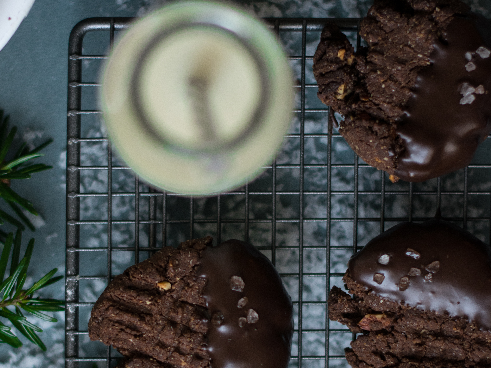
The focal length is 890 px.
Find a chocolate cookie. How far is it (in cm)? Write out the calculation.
Position in the image: (196, 332)
Edges: (92, 338), (291, 314)
Span in the image = √((291 − 92)² + (338 − 314)²) = 200 px
Physical span ≈ 7.4 cm
Depth = focal length × physical span / span in the image = 890 × 7.4 / 200 = 32.9 cm
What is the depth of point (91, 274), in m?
0.379
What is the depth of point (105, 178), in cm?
37.5
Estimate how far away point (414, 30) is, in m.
0.320
